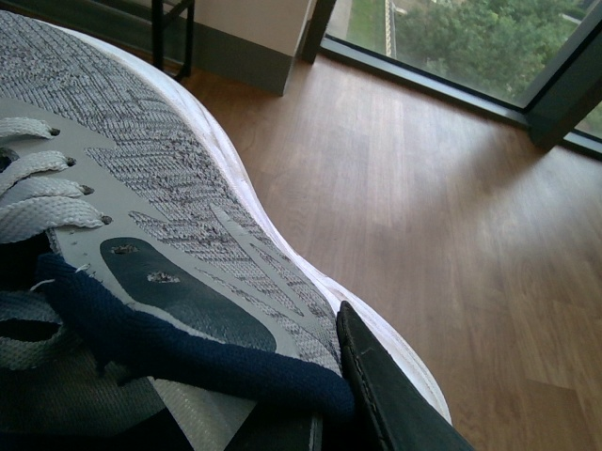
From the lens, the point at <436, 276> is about 80.2 cm away.
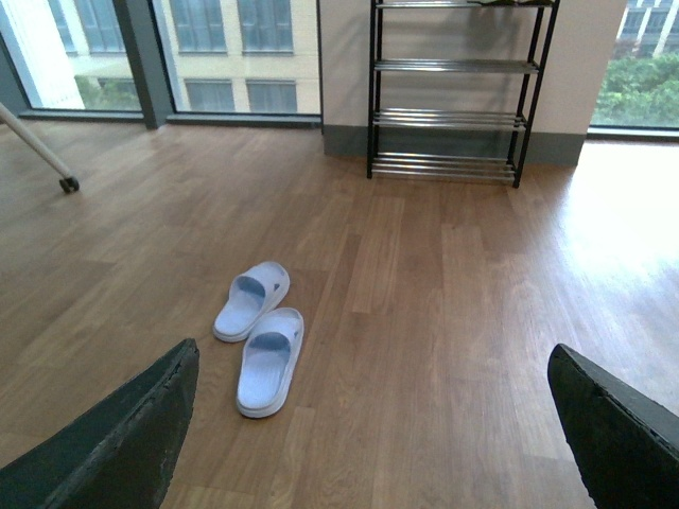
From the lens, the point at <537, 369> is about 74.1 cm away.
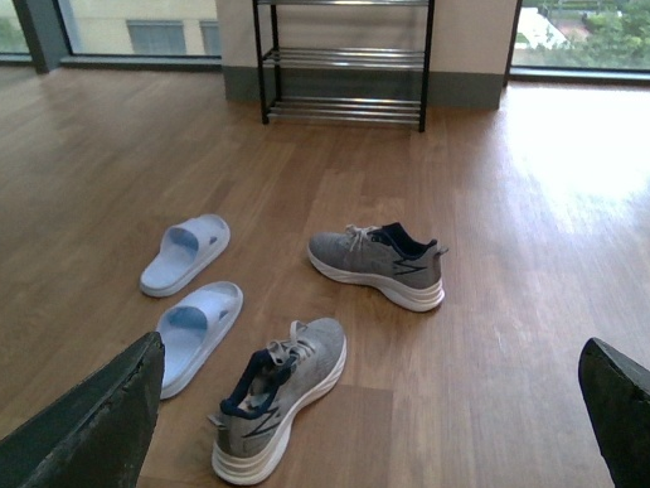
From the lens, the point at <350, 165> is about 137.6 cm away.
